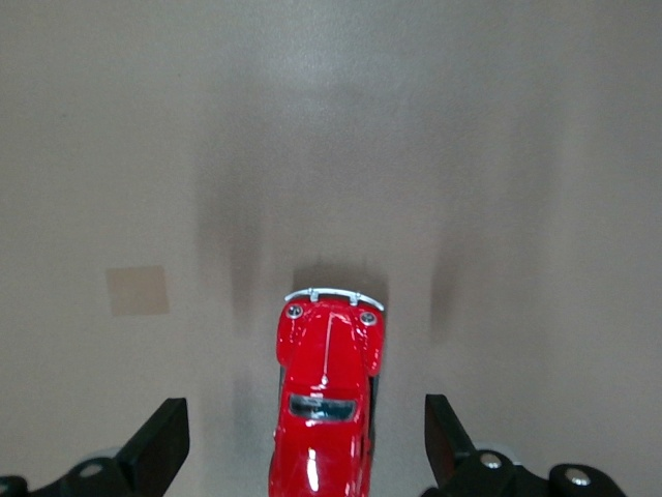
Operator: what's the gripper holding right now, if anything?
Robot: nothing, the jaws are open
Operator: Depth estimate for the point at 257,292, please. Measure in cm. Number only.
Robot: 18.5
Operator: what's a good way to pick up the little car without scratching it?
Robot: close the jaws gently on both sides of the body and lift it straight up.
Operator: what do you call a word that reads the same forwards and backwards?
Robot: a palindrome
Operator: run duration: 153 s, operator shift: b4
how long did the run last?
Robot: the run lasted 153 s.
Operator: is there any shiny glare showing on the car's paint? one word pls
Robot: yes
